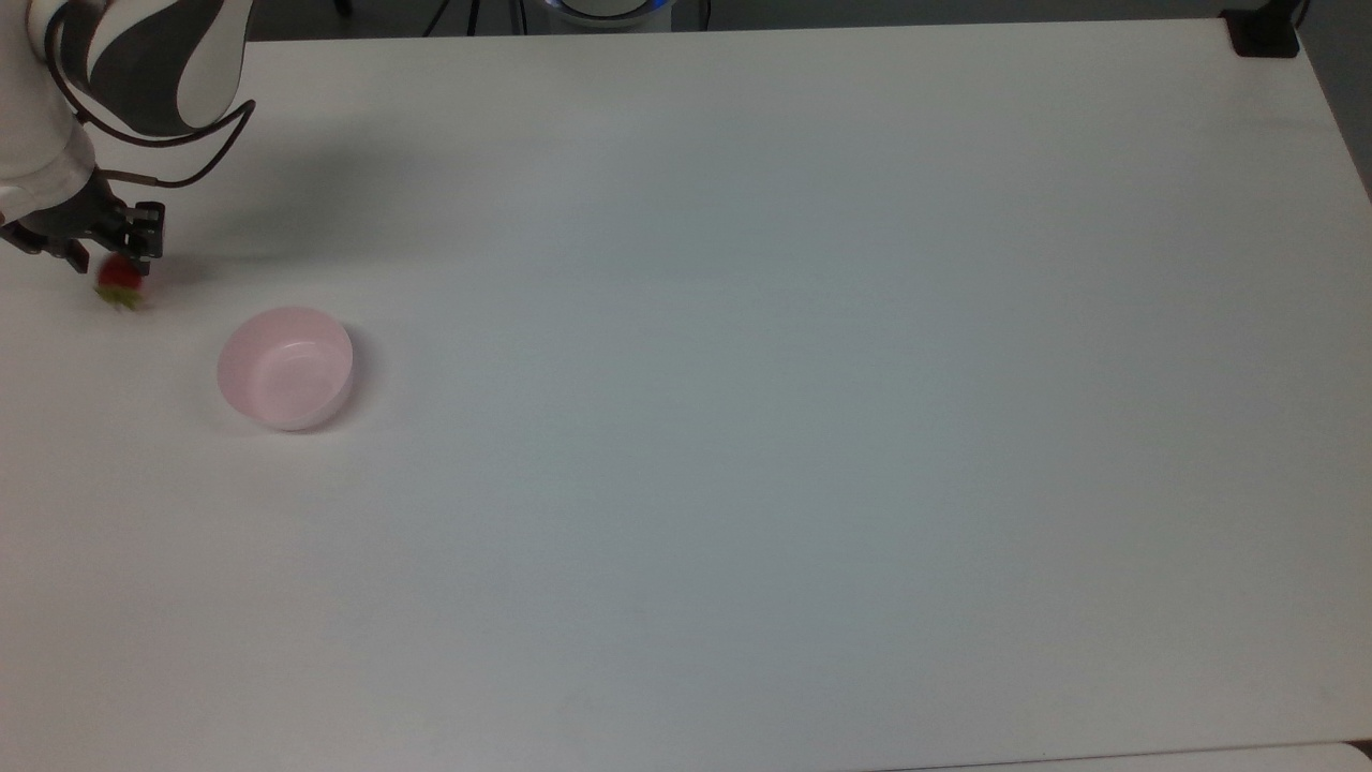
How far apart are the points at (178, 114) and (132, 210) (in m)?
0.205
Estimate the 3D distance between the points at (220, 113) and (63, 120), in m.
0.114
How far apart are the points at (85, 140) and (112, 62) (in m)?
0.129
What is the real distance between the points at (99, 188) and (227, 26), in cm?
21.0
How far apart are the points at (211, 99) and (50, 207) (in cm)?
18.5
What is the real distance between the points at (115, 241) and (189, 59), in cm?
26.8
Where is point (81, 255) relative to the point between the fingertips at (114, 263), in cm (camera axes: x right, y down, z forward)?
-2.2, -0.5, -1.3
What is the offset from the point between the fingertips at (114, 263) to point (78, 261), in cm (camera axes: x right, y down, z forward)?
-2.1, 0.1, -2.0
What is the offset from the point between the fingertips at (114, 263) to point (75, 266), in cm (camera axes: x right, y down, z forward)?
-2.2, 0.6, -2.3
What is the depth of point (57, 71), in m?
0.661
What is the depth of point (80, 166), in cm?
72.5
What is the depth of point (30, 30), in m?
0.641
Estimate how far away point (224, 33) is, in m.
0.663
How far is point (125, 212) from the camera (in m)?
0.817
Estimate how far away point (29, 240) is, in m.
0.835
